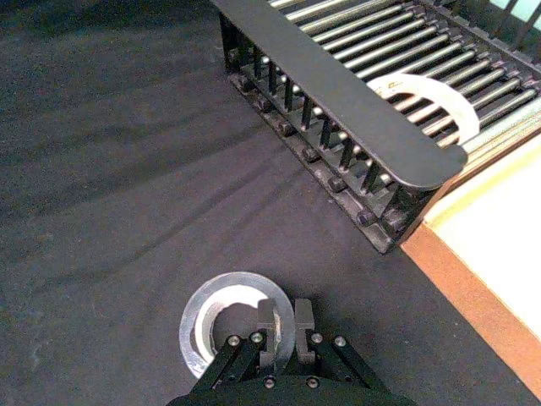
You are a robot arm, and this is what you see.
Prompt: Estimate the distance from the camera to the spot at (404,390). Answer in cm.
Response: ~17.6 cm.

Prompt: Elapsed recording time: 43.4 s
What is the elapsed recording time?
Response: 43.4 seconds

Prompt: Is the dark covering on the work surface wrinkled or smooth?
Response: Wrinkled

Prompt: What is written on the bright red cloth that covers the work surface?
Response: The cloth is dark, not red.

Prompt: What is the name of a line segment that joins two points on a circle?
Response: A chord

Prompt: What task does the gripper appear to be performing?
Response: The gripper appears to be grasping a ring-shaped roll of tape.

